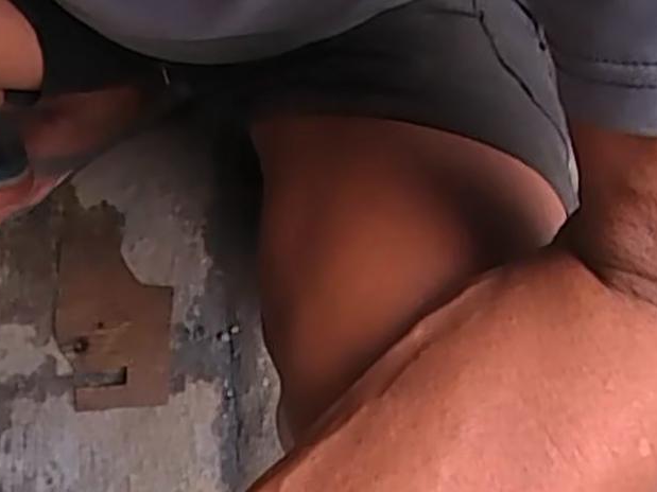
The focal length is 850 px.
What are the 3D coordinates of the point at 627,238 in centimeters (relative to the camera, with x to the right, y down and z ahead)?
(8.4, -0.2, 24.4)

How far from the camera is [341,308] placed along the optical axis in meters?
0.310

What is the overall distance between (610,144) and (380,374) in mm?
92

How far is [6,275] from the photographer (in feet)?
2.284

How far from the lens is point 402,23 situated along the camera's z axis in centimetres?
42.0

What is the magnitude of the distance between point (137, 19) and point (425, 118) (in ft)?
0.470

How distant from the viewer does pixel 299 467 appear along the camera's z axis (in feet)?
0.802

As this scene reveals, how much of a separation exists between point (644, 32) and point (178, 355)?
52.8cm

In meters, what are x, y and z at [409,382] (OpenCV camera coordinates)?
(0.023, 0.039, 0.246)

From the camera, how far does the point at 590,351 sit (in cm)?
23.5

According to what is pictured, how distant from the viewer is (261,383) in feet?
2.183

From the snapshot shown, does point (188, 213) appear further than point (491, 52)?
Yes

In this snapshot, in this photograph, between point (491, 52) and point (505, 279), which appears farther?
point (491, 52)

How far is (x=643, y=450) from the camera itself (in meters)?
0.229

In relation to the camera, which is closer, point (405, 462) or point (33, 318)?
point (405, 462)

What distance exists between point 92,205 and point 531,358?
56.3cm

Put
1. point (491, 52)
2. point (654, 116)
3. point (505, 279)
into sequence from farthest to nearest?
point (491, 52) > point (505, 279) > point (654, 116)

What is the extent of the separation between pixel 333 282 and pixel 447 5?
0.616 ft

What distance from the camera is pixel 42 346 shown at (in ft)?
2.208

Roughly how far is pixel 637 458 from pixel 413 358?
6.5 cm

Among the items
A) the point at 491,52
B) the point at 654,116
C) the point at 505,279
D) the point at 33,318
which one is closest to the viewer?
the point at 654,116

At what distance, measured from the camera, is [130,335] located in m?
0.677

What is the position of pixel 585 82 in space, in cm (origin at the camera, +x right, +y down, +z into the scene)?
(6.8, -4.3, 22.7)
